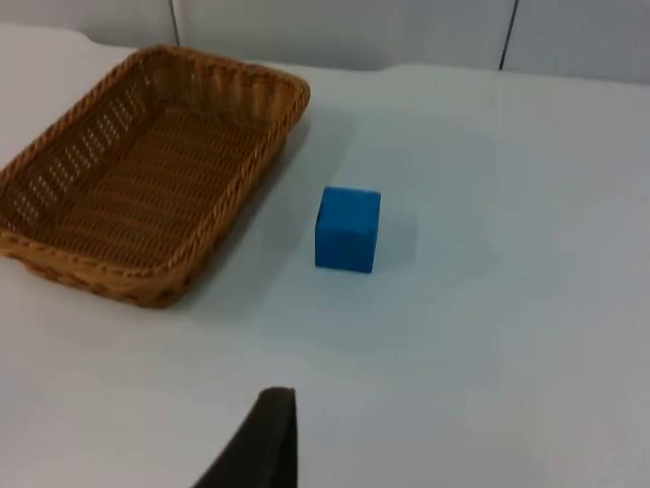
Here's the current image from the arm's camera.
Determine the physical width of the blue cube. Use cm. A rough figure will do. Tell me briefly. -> The true width of the blue cube is 5cm.
